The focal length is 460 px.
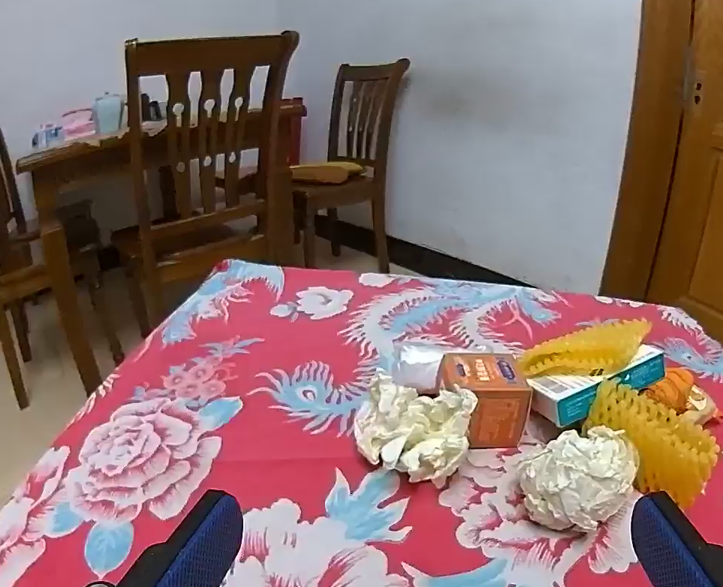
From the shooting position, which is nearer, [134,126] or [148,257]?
[134,126]

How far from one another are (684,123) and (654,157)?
26.2 centimetres

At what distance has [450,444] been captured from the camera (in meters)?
0.230

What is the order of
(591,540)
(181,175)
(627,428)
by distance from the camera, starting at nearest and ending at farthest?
(591,540) → (627,428) → (181,175)

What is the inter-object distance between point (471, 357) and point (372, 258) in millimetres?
1894

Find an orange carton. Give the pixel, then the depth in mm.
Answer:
[489, 399], 254 mm

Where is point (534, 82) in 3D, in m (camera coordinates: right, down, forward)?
(0.544, -0.735, 1.377)

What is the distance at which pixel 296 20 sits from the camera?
7.474 feet

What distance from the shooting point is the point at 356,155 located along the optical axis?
197.0 centimetres

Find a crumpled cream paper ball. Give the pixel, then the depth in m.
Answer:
(577, 480), 0.185 m

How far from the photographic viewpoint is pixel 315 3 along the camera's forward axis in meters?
2.126

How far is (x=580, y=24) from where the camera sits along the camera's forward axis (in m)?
1.183

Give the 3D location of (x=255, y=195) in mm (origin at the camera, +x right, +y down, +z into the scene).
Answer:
(-295, -272, 1240)

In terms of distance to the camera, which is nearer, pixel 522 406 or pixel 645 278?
pixel 522 406

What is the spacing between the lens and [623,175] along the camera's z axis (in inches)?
47.78

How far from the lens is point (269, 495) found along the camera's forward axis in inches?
9.44

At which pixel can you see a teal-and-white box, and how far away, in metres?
(587, 388), 0.249 metres

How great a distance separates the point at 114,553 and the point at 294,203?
1.556 m

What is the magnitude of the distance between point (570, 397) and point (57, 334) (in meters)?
2.080

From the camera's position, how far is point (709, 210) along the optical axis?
1.223 m
